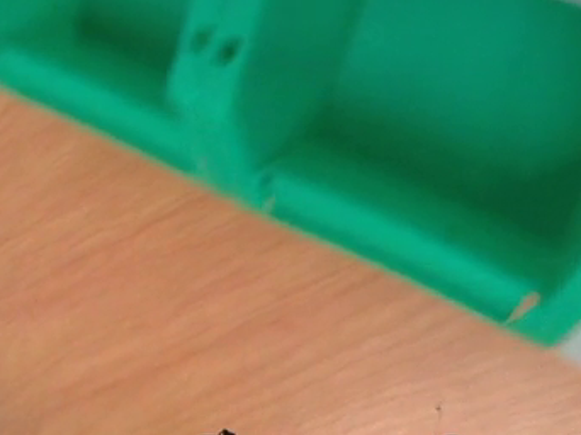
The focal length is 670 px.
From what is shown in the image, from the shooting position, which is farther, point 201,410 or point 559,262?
point 201,410

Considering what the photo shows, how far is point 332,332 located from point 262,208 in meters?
0.071

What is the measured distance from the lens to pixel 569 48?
0.708ft

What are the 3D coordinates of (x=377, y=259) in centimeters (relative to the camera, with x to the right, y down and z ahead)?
(3.0, 1.4, 22.3)

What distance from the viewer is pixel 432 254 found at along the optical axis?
20.7 cm

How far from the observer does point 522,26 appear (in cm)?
22.1

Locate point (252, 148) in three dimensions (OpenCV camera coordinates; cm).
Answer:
(-1.2, -2.1, 20.9)

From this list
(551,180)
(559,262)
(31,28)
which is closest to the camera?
(559,262)

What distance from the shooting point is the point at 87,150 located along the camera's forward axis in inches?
12.03

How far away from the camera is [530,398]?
248 millimetres

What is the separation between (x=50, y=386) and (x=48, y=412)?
15 mm

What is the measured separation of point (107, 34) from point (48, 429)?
0.666 ft

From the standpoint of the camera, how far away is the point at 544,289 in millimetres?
194

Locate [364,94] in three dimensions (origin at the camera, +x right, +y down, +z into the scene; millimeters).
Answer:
(28, -45, 247)

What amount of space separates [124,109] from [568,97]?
0.505ft

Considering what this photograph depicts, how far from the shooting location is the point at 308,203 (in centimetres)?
22.0

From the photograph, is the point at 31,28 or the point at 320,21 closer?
the point at 320,21

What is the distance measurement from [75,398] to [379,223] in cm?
20.6

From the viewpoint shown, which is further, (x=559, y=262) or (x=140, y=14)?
(x=140, y=14)

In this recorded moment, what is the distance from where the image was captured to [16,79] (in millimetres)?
260

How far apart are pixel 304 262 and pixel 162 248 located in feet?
0.223

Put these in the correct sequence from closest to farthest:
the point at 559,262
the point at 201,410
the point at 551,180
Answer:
the point at 559,262 → the point at 551,180 → the point at 201,410

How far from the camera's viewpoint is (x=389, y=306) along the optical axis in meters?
0.263
